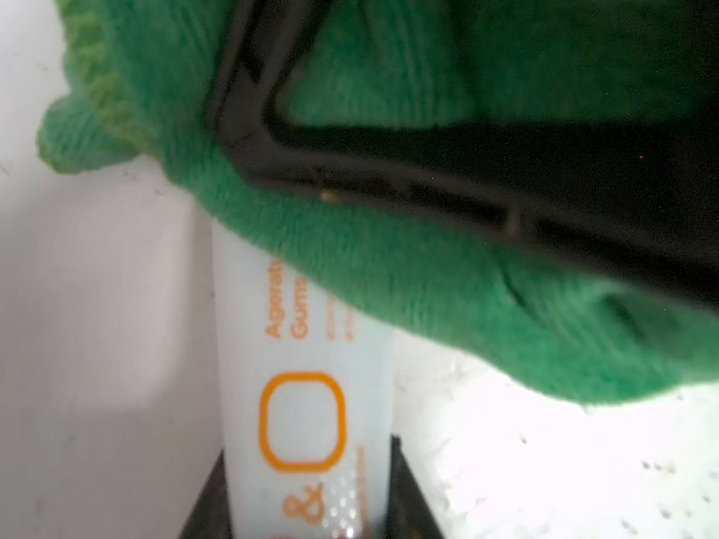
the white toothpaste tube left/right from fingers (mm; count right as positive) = +5
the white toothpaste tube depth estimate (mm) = 67
